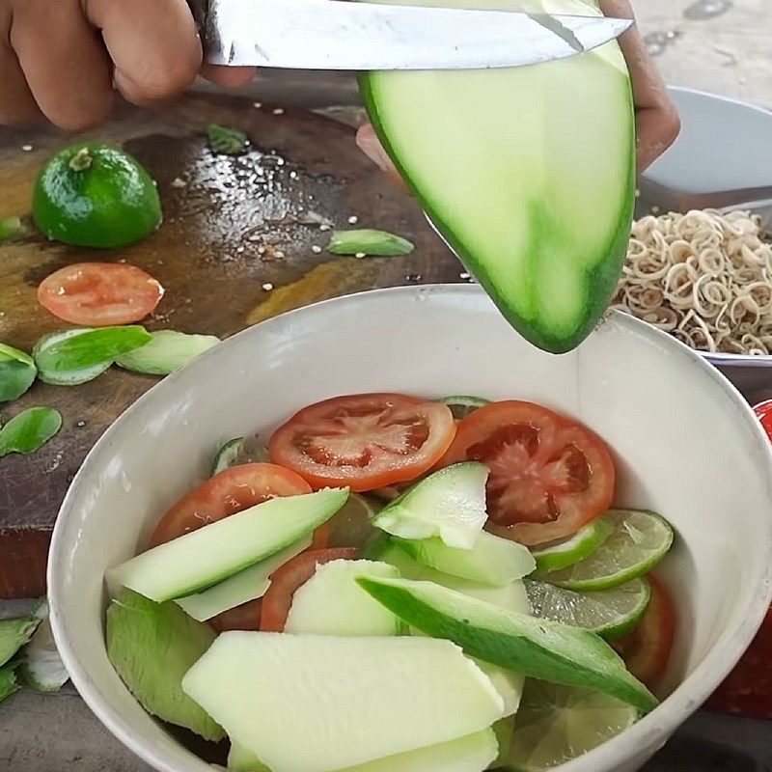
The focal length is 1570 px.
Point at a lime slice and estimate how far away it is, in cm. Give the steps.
Pixel: (620, 553)
Edge pixels: (558, 586), (667, 523)
Size in the image = sqrt((667 - 558)^2 + (586 - 523)^2) = 126 px
Physical size: about 3.6 cm
Depth = focal length * physical size / size in the image = 1570 * 3.6 / 126 = 44.9 cm
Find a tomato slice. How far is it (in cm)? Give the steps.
Pixel: (363, 440)
Edge pixels: (268, 450), (454, 430)
Size in the image = sqrt((454 - 268)^2 + (450 - 430)^2) = 187 px
Physical size: about 5.6 cm
Depth = focal length * physical size / size in the image = 1570 * 5.6 / 187 = 47.0 cm
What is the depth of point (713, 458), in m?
0.436
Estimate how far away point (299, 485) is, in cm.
45.8
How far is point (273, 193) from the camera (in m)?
0.684
